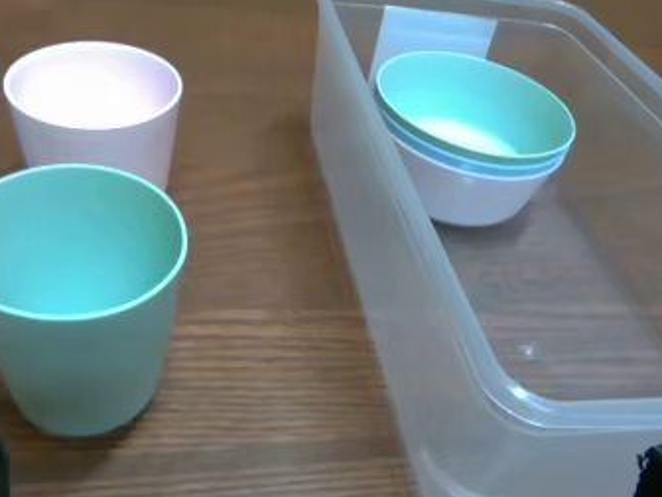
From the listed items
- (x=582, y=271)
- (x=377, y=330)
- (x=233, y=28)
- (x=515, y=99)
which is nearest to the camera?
(x=377, y=330)

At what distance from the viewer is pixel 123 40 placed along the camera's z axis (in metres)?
0.496

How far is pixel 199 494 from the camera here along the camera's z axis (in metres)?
0.242

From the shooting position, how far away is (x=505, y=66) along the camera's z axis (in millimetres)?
448

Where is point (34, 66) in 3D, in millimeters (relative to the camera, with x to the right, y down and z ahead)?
(-136, -84, 290)

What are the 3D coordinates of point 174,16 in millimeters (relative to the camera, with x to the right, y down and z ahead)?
(-133, -197, 540)

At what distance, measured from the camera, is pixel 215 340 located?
297 mm

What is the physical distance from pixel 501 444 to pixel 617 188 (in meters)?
0.243

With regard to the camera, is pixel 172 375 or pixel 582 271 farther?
pixel 582 271

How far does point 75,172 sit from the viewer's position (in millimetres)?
238

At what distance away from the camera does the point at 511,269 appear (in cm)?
37.0

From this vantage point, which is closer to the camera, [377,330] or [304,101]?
[377,330]

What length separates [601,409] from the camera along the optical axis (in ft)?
0.591

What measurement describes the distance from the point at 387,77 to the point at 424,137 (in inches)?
2.91

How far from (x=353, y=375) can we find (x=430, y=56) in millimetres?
224

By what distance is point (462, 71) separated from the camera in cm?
42.2

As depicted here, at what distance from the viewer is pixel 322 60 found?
0.370m

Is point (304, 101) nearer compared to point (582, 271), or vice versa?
point (582, 271)

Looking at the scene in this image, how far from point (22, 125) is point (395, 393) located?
0.638 ft

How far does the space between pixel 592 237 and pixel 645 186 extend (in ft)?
0.175

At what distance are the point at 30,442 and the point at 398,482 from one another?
0.145 meters

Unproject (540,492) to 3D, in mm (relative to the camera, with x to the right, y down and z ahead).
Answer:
(72, 83, 220)

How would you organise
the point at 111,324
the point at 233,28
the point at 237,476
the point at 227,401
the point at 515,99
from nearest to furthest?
1. the point at 111,324
2. the point at 237,476
3. the point at 227,401
4. the point at 515,99
5. the point at 233,28
